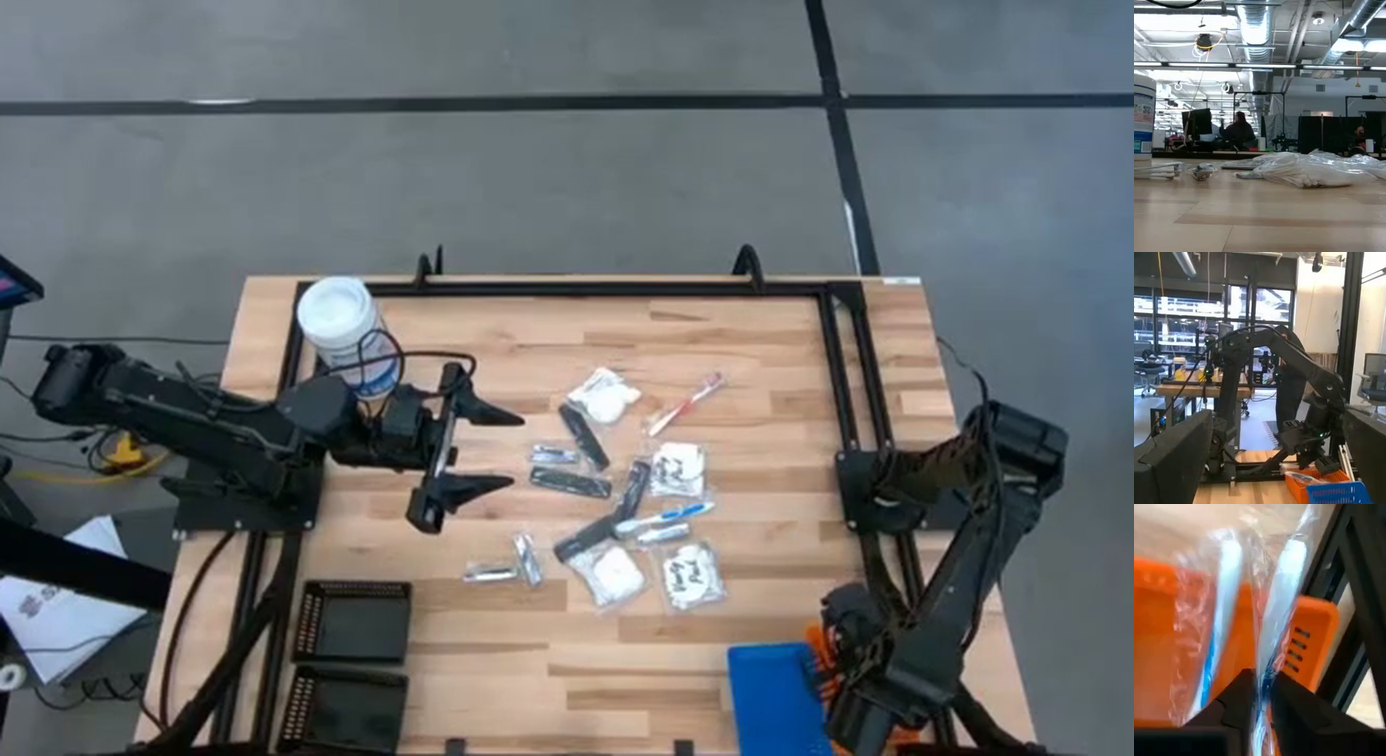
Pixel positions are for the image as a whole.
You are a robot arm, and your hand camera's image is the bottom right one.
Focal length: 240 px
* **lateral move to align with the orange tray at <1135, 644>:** left by 7 cm
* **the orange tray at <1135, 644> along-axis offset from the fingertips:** 4 cm
